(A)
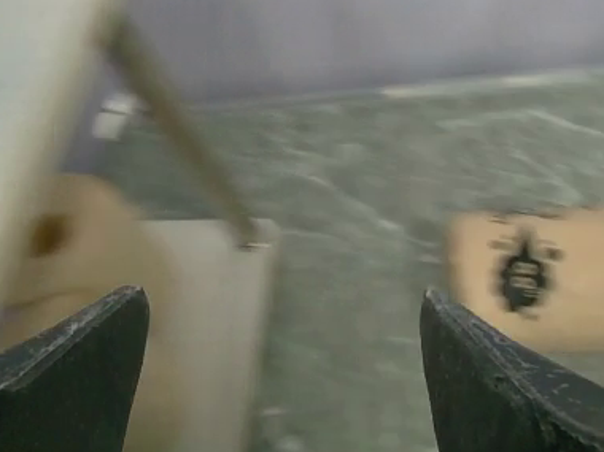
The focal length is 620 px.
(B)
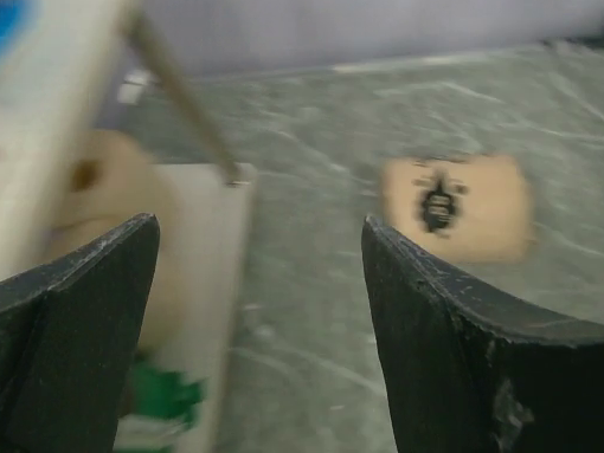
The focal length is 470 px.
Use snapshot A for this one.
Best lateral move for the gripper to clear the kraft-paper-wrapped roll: left.
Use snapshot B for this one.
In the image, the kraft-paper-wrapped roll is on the right.
